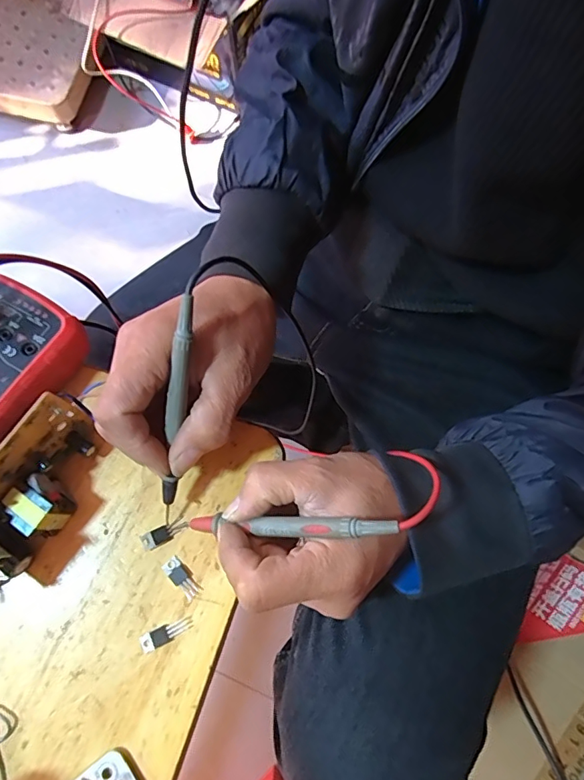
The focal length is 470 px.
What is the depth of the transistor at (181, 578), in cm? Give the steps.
Edge pixels: (167, 561), (197, 594)
Real size ≈ 2.8 cm
Size in the image = √((197 − 167)² + (594 − 561)²) = 45 px
Depth = focal length × real size / size in the image = 470 × 2.8 / 45 = 29.2 cm
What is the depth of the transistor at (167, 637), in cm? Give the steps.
Edge pixels: (140, 646), (192, 621)
Real size ≈ 3.4 cm
Size in the image = √((192 − 140)² + (646 − 621)²) = 58 px
Depth = focal length × real size / size in the image = 470 × 3.4 / 58 = 27.6 cm
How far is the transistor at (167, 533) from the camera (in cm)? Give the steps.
Edge pixels: (142, 545), (188, 522)
Real size ≈ 3.2 cm
Size in the image = √((188 − 142)² + (545 − 522)²) = 51 px
Depth = focal length × real size / size in the image = 470 × 3.2 / 51 = 29.5 cm
